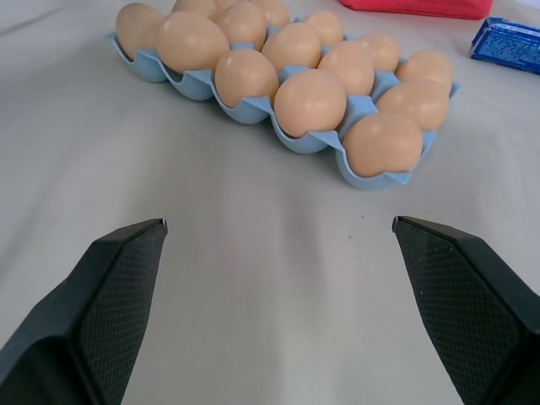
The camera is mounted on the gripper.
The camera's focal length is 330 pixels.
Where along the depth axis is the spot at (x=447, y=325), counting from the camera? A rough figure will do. 74 mm
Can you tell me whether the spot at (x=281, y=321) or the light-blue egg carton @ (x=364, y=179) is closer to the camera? the spot at (x=281, y=321)
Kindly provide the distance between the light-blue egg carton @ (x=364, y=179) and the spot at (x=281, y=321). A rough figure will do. 90 mm
